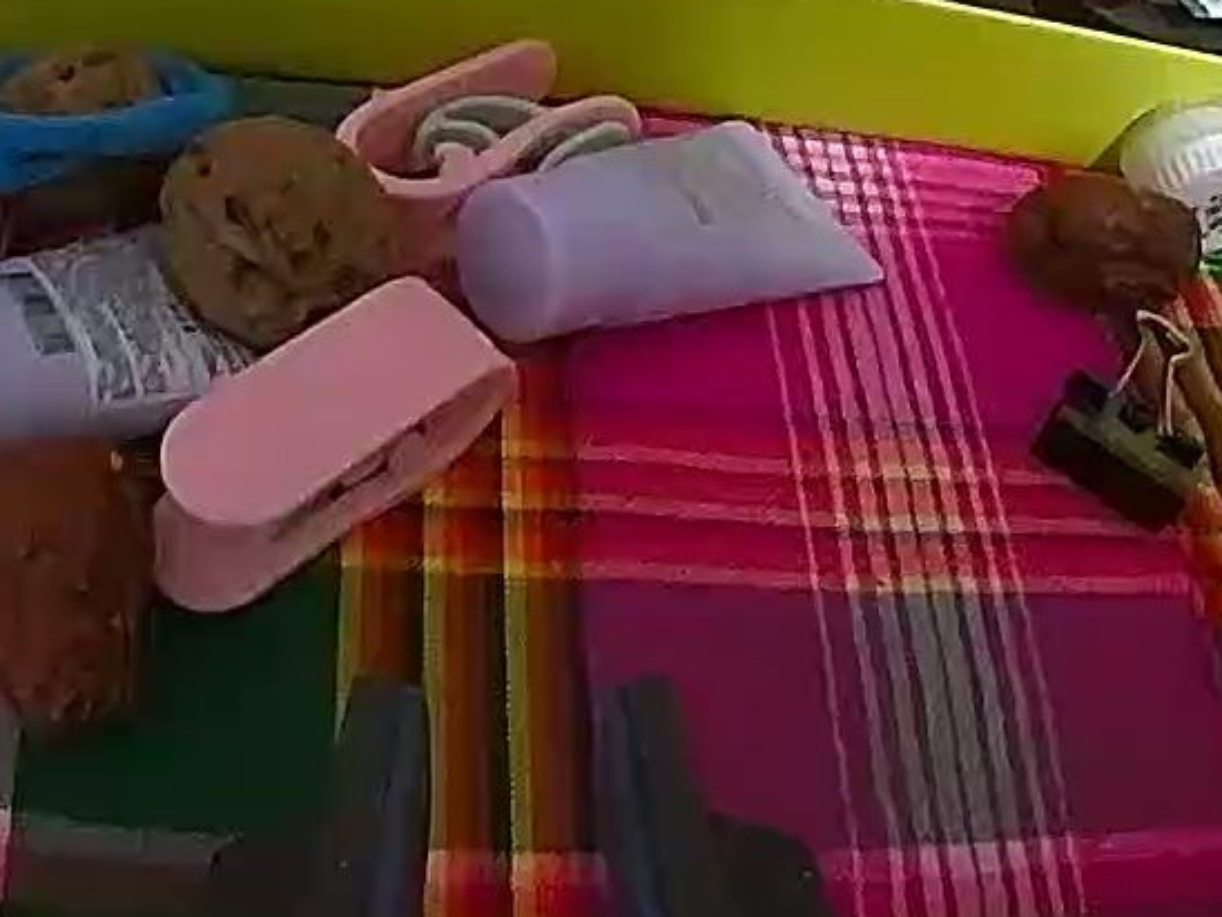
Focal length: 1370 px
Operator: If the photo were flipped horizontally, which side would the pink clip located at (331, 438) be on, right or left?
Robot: right
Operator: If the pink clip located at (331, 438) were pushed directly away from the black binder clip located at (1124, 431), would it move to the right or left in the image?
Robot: left
